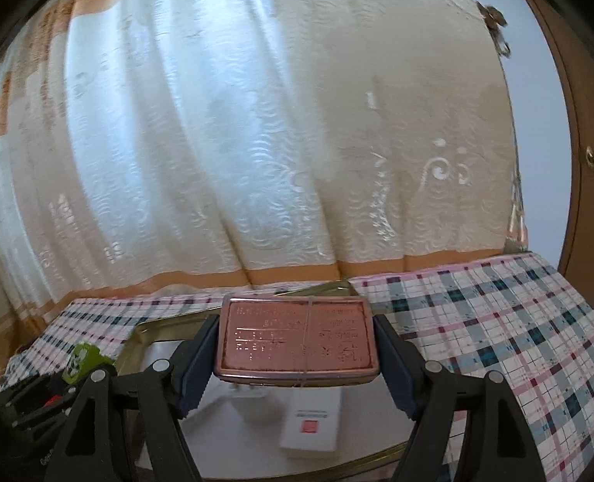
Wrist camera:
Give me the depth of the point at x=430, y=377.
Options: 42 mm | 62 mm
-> 62 mm
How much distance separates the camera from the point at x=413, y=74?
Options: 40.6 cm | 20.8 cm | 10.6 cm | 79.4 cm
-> 20.8 cm
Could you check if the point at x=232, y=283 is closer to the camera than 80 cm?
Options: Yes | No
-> Yes
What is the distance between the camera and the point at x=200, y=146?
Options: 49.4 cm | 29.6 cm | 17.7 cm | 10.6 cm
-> 29.6 cm
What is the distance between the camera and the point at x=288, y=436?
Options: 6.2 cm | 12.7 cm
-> 12.7 cm
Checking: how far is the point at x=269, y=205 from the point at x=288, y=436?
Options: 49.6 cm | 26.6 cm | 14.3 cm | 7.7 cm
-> 26.6 cm
